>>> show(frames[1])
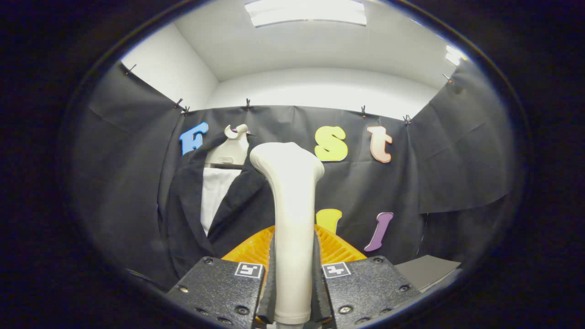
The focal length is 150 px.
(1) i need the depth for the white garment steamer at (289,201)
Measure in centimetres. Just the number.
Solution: 11.5
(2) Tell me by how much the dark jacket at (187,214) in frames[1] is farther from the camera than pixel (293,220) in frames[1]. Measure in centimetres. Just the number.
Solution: 14.3
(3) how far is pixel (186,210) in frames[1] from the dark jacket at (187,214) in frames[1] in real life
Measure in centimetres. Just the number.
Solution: 1.3
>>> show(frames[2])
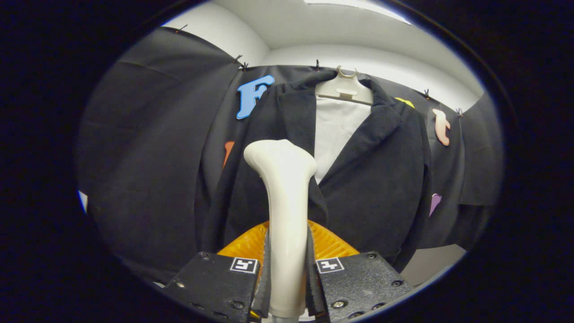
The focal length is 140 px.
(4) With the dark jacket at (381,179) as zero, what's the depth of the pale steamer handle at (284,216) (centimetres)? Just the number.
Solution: -10.4
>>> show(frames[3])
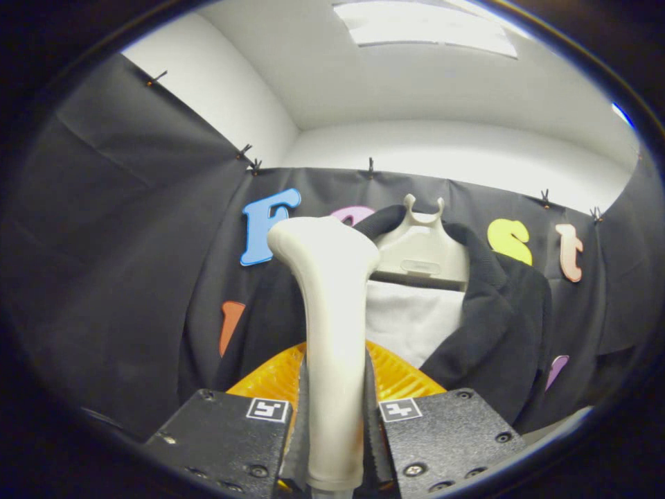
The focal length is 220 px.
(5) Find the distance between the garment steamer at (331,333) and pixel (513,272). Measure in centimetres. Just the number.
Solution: 25.6
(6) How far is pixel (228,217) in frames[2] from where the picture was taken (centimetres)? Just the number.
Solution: 25.2
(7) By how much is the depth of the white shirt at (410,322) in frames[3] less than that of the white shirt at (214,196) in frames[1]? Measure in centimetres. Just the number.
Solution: 10.4
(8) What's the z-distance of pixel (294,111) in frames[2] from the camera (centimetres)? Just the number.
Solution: 25.2
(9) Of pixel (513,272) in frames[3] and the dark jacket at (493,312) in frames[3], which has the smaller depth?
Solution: dark jacket at (493,312) in frames[3]
